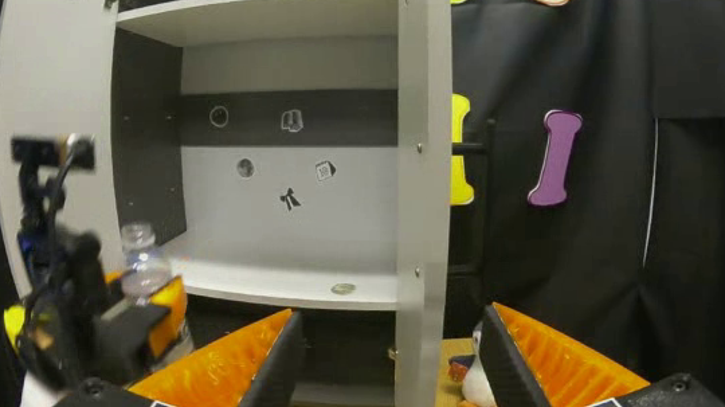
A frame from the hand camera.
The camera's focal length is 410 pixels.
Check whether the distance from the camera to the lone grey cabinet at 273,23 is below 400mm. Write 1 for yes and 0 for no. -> 0
